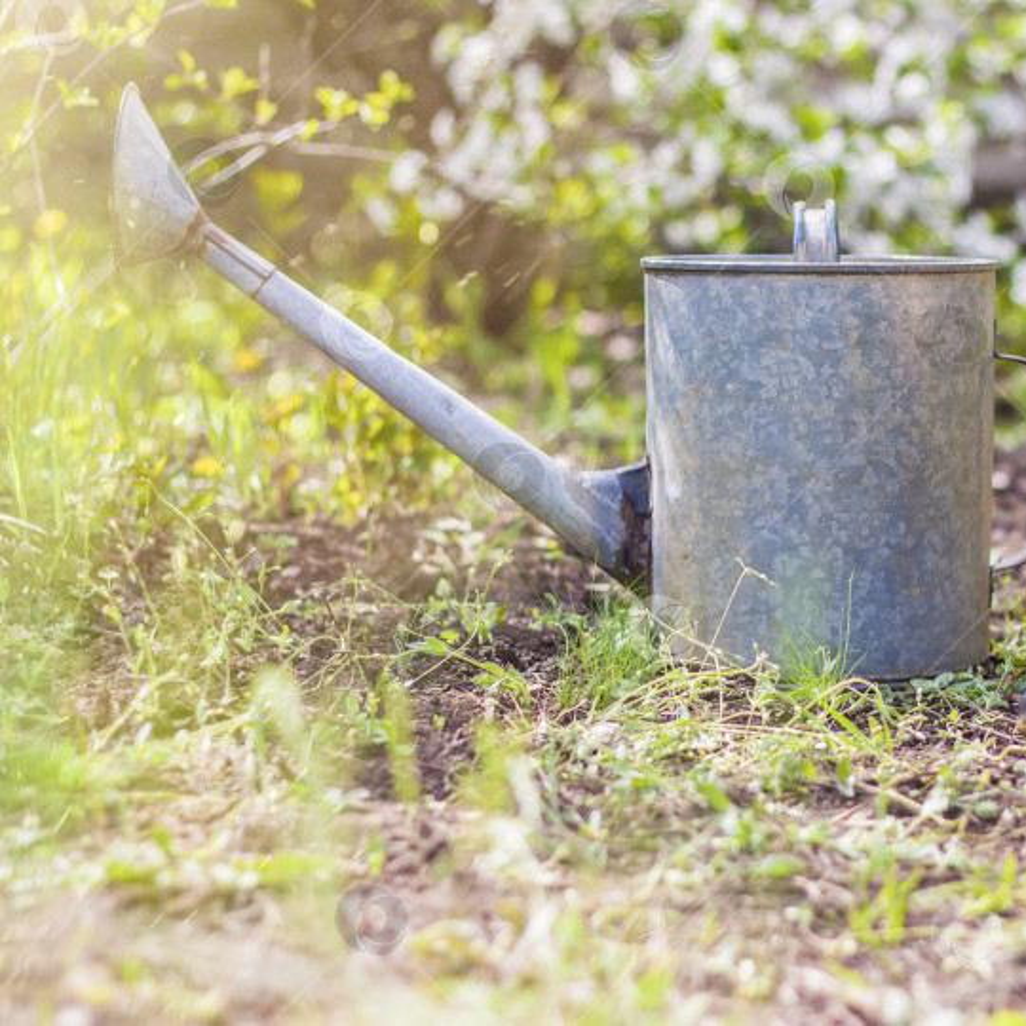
(1) The watering can rim, the watering can spout: bigger?
Solution: The watering can spout
(2) At what distance from the camera does the galvanized metal watering can appear? Round it.
Solution: 1.3 m
